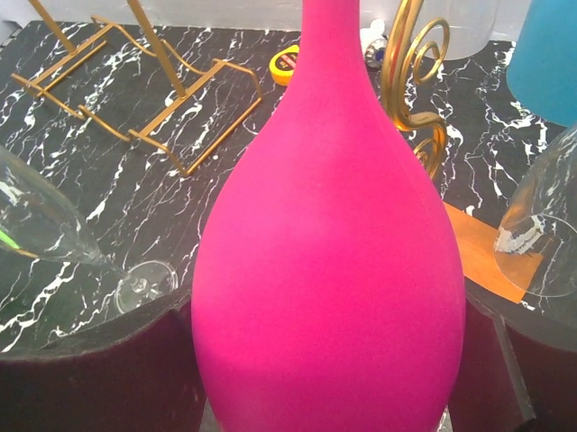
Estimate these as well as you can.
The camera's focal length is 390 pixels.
In the approach direction, what's the distance between the fingertips and the gold rack at [182, 96]?
Answer: 35.0 cm
Which way is the gold rack at [182, 96] from the fingertips, left or right, and how far?
Answer: 18.5 cm to the left
